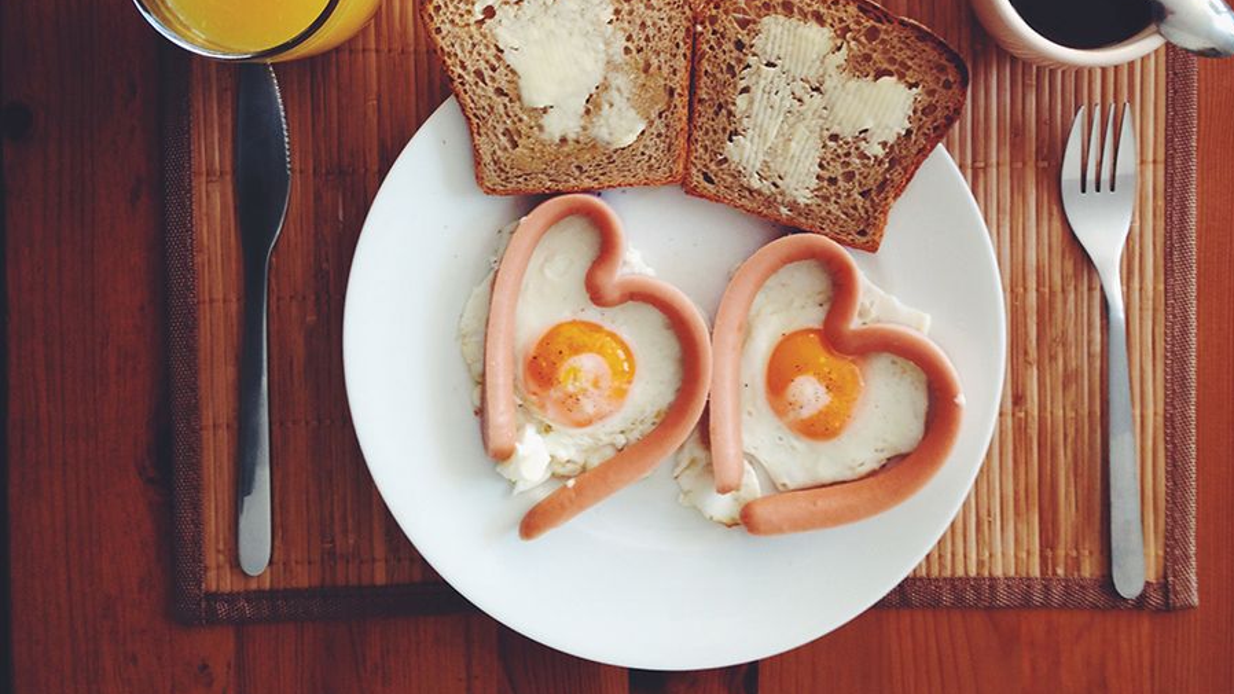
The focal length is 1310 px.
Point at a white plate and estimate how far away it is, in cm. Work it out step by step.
Pixel: (641, 528)
Endpoints: (349, 379), (976, 473)
Span in pixels = √((976 − 349)² + (473 − 379)²) = 634 px
Physical span ≈ 25.2 cm
Depth = focal length × physical span ÷ span in pixels = 1310 × 25.2 ÷ 634 = 52.1 cm
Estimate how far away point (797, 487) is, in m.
0.516
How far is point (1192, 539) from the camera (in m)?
0.554
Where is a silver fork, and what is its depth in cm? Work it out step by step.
Pixel: (1104, 245)
Endpoints: (1095, 109), (1132, 595)
Span in pixels = √((1132 − 1095)² + (595 − 109)²) = 487 px
Physical span ≈ 20.2 cm
Depth = focal length × physical span ÷ span in pixels = 1310 × 20.2 ÷ 487 = 54.3 cm
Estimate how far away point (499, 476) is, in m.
0.521
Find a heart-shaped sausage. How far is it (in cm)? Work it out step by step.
Pixel: (605, 298)
Endpoints: (577, 194), (597, 502)
Span in pixels = √((597 − 577)² + (502 − 194)²) = 309 px
Physical span ≈ 11.9 cm
Depth = focal length × physical span ÷ span in pixels = 1310 × 11.9 ÷ 309 = 50.4 cm
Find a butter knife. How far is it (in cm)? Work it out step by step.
Pixel: (259, 245)
Endpoints: (250, 571), (263, 63)
Span in pixels = √((263 − 250)² + (571 − 63)²) = 508 px
Physical span ≈ 20.7 cm
Depth = focal length × physical span ÷ span in pixels = 1310 × 20.7 ÷ 508 = 53.4 cm
